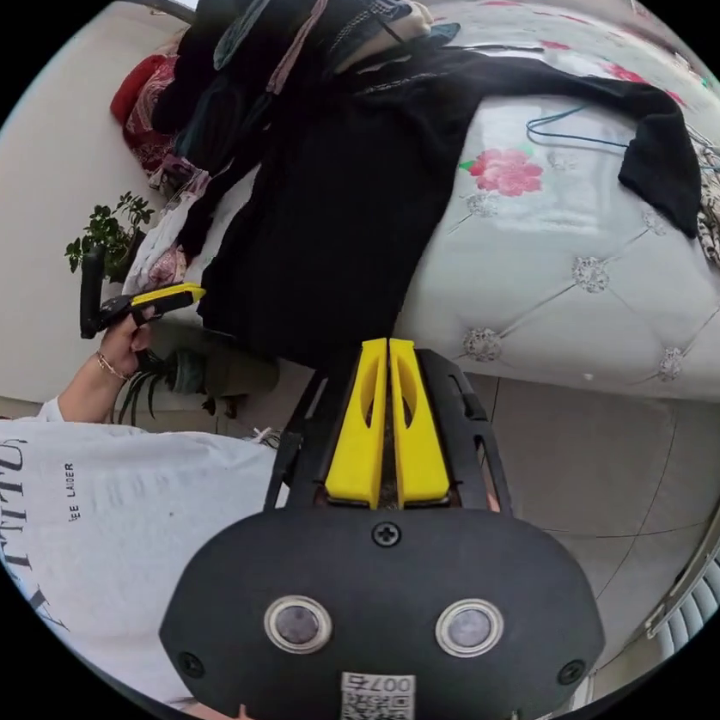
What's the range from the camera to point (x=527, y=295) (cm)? Approx. 17.4 centimetres.
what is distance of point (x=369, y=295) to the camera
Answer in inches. Approx. 9.9 inches.
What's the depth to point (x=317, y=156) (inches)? Approx. 11.9 inches.
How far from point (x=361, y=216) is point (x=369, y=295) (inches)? Approx. 4.1 inches.
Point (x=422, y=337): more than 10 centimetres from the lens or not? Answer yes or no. Yes.
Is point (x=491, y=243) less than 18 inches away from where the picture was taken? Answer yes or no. Yes.
